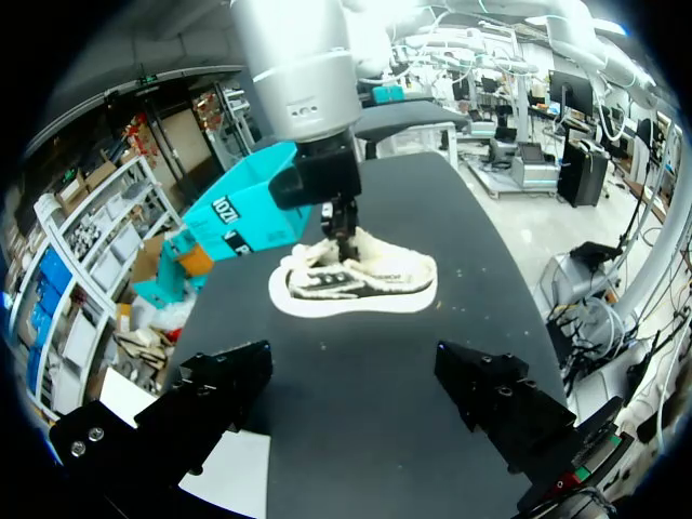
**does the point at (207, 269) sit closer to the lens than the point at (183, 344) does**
No.

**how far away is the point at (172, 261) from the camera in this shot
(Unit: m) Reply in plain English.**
The distance from the camera to the point at (172, 261) is 1.32 m.

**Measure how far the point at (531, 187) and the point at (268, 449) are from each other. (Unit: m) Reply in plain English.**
The estimated distance from the point at (268, 449) to the point at (531, 187) is 2.21 m.

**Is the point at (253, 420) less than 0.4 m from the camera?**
Yes.

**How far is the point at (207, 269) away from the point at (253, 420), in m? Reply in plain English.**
From the point at (207, 269) to the point at (253, 420) it is 1.58 m.

